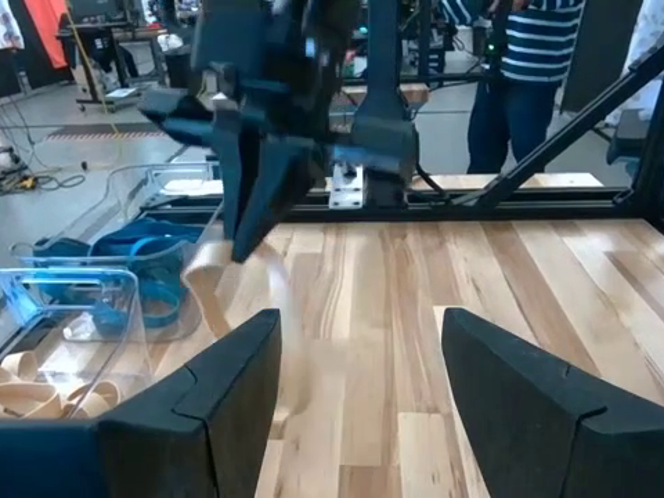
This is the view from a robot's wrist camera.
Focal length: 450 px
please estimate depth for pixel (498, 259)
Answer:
0.553 m
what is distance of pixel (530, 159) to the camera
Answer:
0.613 m
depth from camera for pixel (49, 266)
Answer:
0.398 m
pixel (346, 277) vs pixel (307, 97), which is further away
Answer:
Pixel (346, 277)
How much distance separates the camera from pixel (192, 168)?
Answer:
3.304 m
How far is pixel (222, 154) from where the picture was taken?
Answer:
0.272 m
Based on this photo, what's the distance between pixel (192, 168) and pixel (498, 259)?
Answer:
3.075 m
